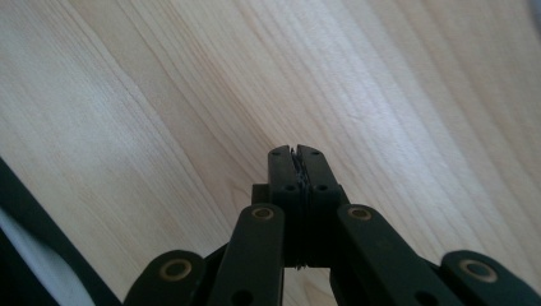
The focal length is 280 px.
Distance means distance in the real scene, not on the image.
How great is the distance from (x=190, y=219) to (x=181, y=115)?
5.9 cm

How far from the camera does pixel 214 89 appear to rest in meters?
0.145

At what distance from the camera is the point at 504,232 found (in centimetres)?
15.0

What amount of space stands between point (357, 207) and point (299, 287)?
106mm

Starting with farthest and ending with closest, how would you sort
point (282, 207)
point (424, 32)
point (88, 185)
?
point (88, 185), point (424, 32), point (282, 207)

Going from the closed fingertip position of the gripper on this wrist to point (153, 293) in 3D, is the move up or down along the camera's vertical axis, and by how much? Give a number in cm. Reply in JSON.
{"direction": "down", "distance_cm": 1.8}

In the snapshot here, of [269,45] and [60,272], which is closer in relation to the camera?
[269,45]

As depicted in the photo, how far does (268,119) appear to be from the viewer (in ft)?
0.480

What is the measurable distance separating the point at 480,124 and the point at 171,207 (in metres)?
0.171

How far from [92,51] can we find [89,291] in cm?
14.2

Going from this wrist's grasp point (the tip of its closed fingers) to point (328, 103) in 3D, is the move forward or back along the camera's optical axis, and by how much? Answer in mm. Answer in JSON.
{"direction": "forward", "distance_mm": 31}

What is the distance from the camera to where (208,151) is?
0.493 ft

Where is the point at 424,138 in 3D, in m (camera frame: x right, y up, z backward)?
(0.081, 0.008, -0.144)

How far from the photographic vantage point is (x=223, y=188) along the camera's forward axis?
153mm

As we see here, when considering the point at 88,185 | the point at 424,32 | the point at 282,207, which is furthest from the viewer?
the point at 88,185

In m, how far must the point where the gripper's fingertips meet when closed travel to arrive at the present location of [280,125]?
0.040

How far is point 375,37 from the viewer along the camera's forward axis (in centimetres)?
13.8

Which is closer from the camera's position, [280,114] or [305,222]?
[305,222]

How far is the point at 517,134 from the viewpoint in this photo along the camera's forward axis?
142mm

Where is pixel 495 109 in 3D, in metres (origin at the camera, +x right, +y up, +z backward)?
(0.115, 0.022, -0.140)

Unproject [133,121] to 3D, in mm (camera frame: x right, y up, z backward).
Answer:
(-74, 17, -150)

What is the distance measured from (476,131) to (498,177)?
28 millimetres

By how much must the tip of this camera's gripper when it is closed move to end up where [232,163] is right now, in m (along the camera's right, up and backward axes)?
(-0.029, 0.000, -0.038)

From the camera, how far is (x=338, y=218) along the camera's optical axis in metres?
0.071

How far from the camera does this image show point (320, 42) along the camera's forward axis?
0.457 ft

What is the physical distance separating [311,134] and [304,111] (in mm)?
13

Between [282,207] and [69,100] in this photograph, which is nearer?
[282,207]
